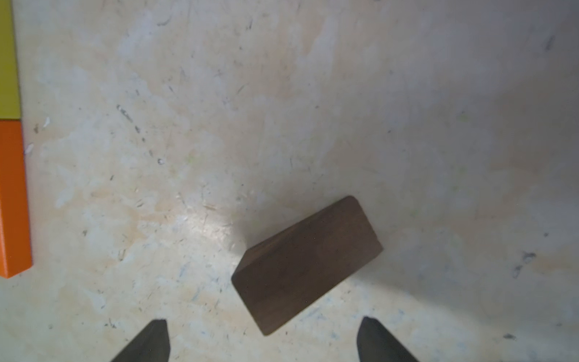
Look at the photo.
Q1. Work out which of the spot at pixel (x=369, y=273) and the spot at pixel (x=376, y=324) is closer to the camera.
A1. spot at pixel (x=376, y=324)

Q2. How far apart are the spot at pixel (x=290, y=64) and the loose brown wedge at (x=306, y=263) in real space, point to point (cm)? Leave out the unit.
A2. 7.6

Q3. Report the depth value at the spot at pixel (x=534, y=309). Give it in cm. Leave out the unit.
A3. 11.2

Q4. What is the distance between the camera and the loose brown wedge at (x=306, y=263) (cm)? Leave out the unit.
A4. 9.9

Q5. Tell me if the spot at pixel (x=271, y=243) is beyond 20 centimeters from the camera. Return a boolean.
A5. False

Q6. Does the spot at pixel (x=317, y=239) lie beyond 6.3 centimeters of the camera? Return a boolean.
A6. True

Q7. If I'm looking through this camera, how far away is the spot at pixel (x=290, y=64) (cm)? Leave out the unit.
A7. 10.3

Q8. Depth estimate for the spot at pixel (x=513, y=192), please. Give it in cm. Leave out the unit.
A8. 10.4

